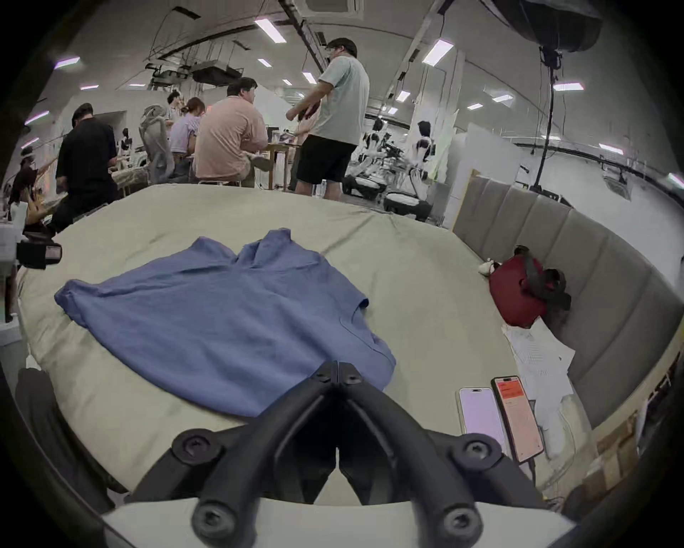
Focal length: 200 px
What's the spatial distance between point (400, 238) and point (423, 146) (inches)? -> My estimate is 94.9 inches.
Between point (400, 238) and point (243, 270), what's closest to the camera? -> Should be point (243, 270).
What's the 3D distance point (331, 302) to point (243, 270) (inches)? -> Looks like 7.1 inches.
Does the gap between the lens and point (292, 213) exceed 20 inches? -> Yes.
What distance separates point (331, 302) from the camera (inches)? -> Around 13.3 inches.
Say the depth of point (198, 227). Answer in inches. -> 19.2 inches from the camera.
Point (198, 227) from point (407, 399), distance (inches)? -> It's about 25.2 inches.
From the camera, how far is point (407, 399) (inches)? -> Around 8.8 inches.
